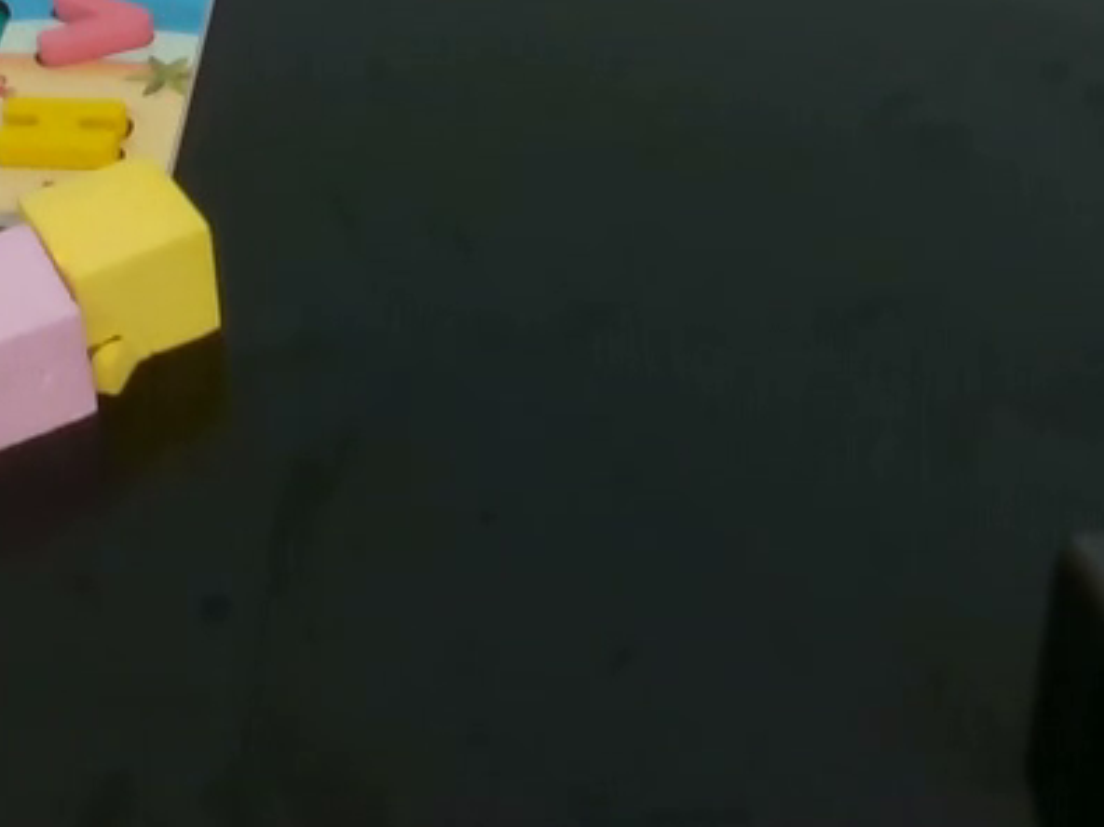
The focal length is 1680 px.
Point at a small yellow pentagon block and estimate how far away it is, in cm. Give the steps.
Position in the image: (129, 241)
Edges: (95, 171), (171, 348)
Size in pixels = sqrt((171 - 95)^2 + (348 - 171)^2) = 193 px
Actual size ≈ 4.6 cm
Distance = focal length * actual size / size in pixels = 1680 * 4.6 / 193 = 40.0 cm
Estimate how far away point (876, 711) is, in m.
0.336
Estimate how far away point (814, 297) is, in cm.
42.2
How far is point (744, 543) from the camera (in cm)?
36.5
